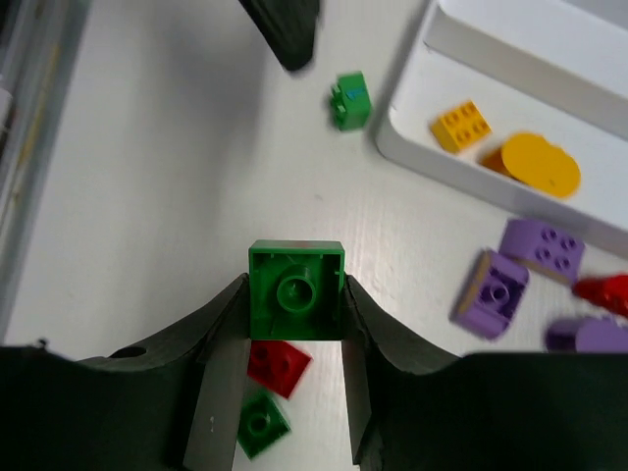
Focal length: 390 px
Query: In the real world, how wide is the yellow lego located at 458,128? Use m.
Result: 0.037 meters
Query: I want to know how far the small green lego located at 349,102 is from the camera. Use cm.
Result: 27.9 centimeters
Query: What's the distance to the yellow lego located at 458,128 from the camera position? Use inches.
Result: 11.5 inches
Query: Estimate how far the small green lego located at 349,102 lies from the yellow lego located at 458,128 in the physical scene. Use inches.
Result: 3.4 inches
